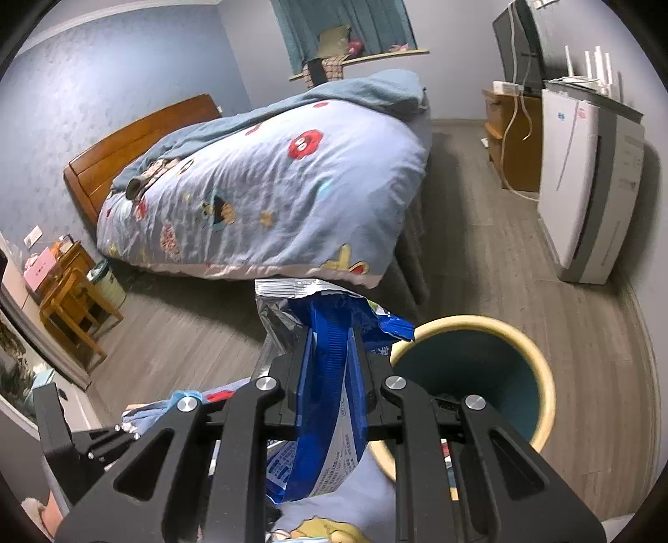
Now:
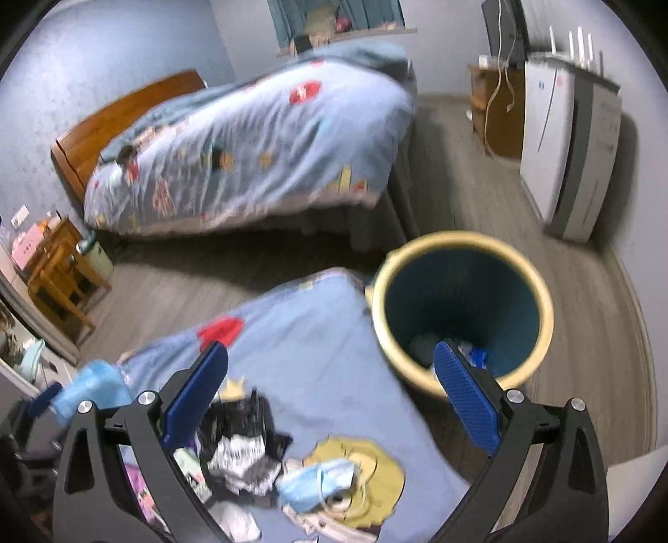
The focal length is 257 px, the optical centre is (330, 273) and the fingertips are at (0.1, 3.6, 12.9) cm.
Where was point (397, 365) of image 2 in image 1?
[385, 470]
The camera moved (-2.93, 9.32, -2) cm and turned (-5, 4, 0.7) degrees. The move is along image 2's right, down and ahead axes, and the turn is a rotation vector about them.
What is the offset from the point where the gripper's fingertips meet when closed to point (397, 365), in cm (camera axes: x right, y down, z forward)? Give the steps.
In image 1: (385, 470)
Lens distortion: too large to triangulate
Depth by eye ≈ 26.9 cm
Right of the camera ≈ 7.5 cm
Down from the camera ≈ 10.4 cm
From the fingertips = (right, down, depth) − fingertips = (7.5, 10.4, 26.9) − (0.1, 3.6, 12.9) = (7.4, 6.8, 14.0) cm
If I closed now, would that point be between the fingertips? no
